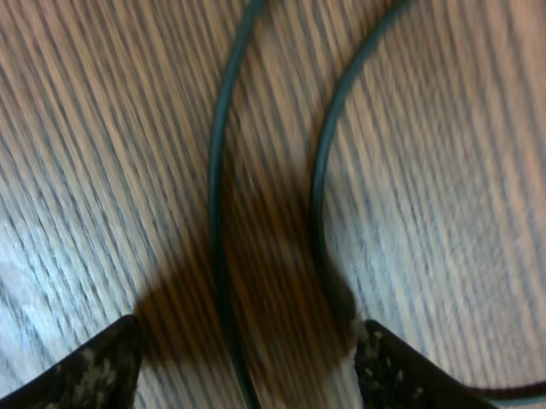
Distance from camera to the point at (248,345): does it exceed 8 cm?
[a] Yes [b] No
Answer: [a]
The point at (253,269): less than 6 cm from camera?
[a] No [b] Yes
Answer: [a]
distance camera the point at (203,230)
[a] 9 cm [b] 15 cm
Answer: [a]
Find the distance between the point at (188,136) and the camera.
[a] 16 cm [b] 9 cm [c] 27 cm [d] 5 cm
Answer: [b]
